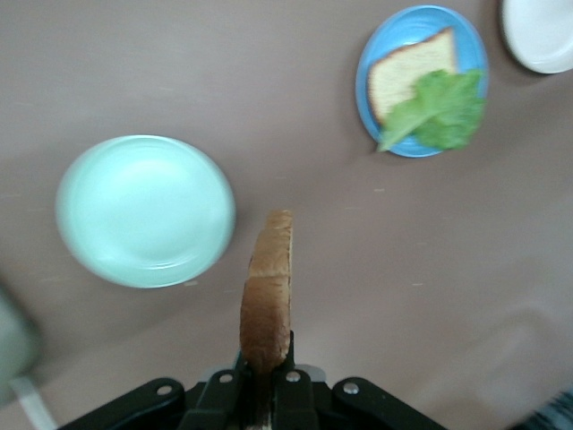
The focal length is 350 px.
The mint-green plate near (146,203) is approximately twenty-two centimetres in width.
